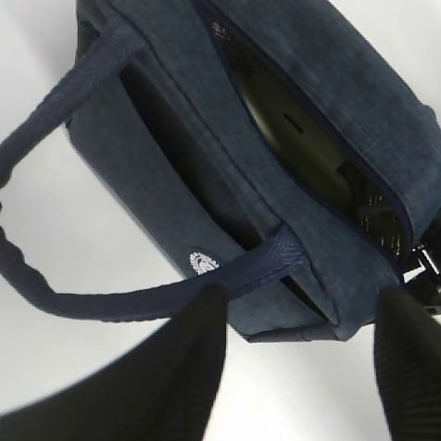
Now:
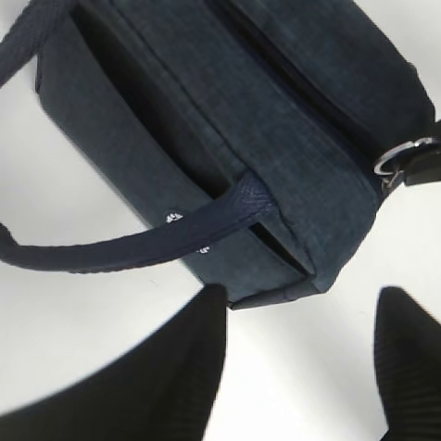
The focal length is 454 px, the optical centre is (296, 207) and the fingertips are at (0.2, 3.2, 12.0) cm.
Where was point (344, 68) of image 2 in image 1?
[364, 111]
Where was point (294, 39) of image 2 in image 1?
[318, 83]
